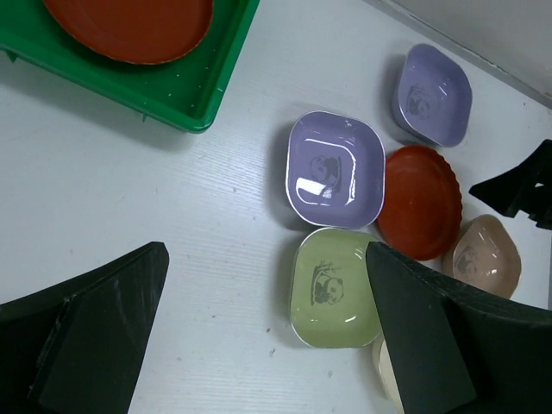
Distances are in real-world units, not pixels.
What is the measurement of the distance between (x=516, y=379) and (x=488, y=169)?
2.081ft

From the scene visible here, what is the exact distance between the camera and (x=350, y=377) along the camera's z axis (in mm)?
449

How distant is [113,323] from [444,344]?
94mm

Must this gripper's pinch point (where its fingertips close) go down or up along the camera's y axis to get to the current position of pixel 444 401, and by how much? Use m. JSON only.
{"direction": "down", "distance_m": 0.031}

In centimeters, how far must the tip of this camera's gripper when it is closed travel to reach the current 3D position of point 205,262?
25.0

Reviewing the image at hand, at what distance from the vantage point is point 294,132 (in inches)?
16.70

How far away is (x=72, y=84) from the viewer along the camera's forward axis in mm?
342

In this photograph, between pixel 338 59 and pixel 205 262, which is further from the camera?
pixel 338 59

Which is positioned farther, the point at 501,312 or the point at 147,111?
the point at 147,111

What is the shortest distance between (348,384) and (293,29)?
0.48m

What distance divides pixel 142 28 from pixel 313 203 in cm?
28.2

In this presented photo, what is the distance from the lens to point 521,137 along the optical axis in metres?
0.64

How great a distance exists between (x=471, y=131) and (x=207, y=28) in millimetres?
465

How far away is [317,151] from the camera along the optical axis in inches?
17.70

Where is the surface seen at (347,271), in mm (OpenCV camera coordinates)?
(93, 80, 457)

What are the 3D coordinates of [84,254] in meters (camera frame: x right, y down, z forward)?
(-0.195, 0.042, 0.336)

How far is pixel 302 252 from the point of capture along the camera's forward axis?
429 mm

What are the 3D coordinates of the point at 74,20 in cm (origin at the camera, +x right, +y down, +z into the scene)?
(-20.4, -19.2, 33.4)

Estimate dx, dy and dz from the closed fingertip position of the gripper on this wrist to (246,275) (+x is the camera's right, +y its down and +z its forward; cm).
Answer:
(-3.2, 5.9, 25.1)

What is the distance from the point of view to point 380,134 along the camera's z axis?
49.8 cm

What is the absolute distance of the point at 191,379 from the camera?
369mm

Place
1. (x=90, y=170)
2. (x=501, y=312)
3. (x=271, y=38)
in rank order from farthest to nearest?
(x=271, y=38) > (x=90, y=170) > (x=501, y=312)

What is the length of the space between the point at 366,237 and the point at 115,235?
0.30m

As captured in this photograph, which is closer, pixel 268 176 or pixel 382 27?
pixel 268 176

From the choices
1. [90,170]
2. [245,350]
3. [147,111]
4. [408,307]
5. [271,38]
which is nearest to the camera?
[408,307]

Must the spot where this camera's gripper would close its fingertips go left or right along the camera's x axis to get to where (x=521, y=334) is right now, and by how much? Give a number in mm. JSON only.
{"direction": "right", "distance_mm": 47}

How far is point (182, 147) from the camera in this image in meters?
0.38
